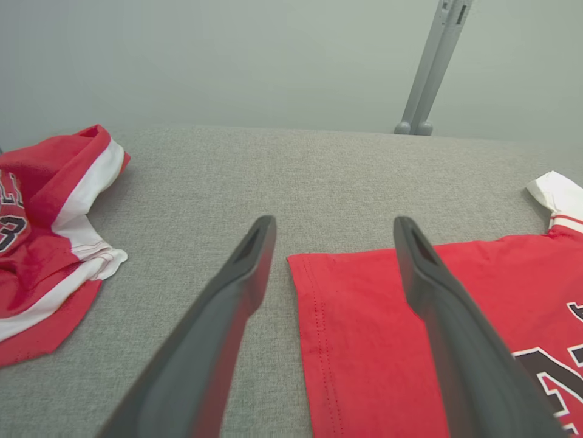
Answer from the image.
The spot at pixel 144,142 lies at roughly 37 centimeters from the camera.
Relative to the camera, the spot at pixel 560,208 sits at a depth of 28 centimeters.
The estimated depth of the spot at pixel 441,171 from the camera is 35 centimeters.
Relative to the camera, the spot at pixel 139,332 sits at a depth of 21 centimeters.
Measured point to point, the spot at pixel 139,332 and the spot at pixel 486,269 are 28 centimeters apart.
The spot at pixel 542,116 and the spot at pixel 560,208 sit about 64 centimeters from each other.
